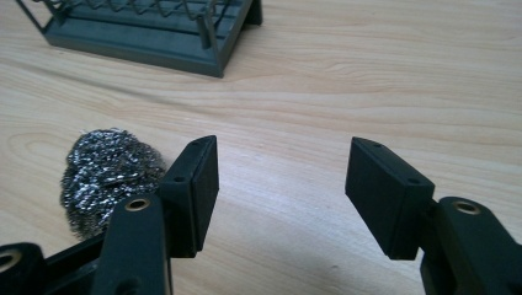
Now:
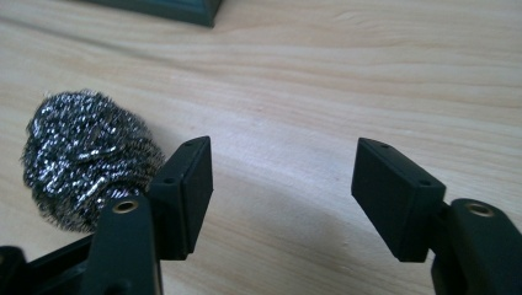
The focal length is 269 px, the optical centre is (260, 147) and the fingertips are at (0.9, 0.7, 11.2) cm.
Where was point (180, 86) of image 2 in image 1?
[192, 126]
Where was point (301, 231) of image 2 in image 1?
[294, 254]
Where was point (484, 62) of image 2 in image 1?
[459, 105]
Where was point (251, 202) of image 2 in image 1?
[251, 227]
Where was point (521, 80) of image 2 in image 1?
[492, 121]
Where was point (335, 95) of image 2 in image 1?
[327, 133]
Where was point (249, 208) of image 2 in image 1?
[248, 232]
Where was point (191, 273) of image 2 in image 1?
[194, 291]
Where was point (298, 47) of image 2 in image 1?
[295, 93]
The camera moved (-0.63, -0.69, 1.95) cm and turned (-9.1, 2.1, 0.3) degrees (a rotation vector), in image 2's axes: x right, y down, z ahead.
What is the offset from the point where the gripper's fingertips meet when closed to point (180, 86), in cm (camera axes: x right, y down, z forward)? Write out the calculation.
Match in image 1: (192, 126)
Lens distortion: small
With the camera's turn undone = (192, 126) rotated by (9.1, -2.1, -0.3) degrees = (179, 82)
Shift in y = 82 - 86 = -4 px, too small to triangulate
Estimated depth ≈ 17.3 cm
Right of the camera = (x - centre x) · depth / focal length = (180 - 260) · 17.3 / 269 = -5.1 cm
Down from the camera = (y - centre y) · depth / focal length = (86 - 147) · 17.3 / 269 = -3.9 cm
From the fingertips = (right, down, depth) - fingertips = (-5.1, -3.9, 17.3) - (0.9, 0.7, 11.2) = (-6.0, -4.6, 6.1) cm
Is that point where the fingertips would close? no
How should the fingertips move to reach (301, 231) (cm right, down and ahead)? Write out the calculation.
Match in image 1: (294, 254)
Lens distortion: small
With the camera's turn undone = (294, 254) rotated by (9.1, -2.1, -0.3) degrees = (283, 207)
Shift in y = 207 - 231 = -24 px
Pixels from centre = 207 - 147 = 60 px
Depth = (focal length · move down - pixels from centre · move ahead) / shift = (269 · (-0.69) - 60 · 1.95) / (-24) = (-185.61 - 117) / (-24) = -302.61 / (-24) = 12.6 cm
Right of the camera = (x - centre x) · depth / focal length = (301 - 260) · 12.6 / 269 = 1.9 cm
Down from the camera = (y - centre y) · depth / focal length = (231 - 147) · 12.6 / 269 = 3.9 cm
From the fingertips = (right, down, depth) - fingertips = (1.9, 3.9, 12.6) - (0.9, 0.7, 11.2) = (1.0, 3.2, 1.4) cm
Is that point where the fingertips would close? no
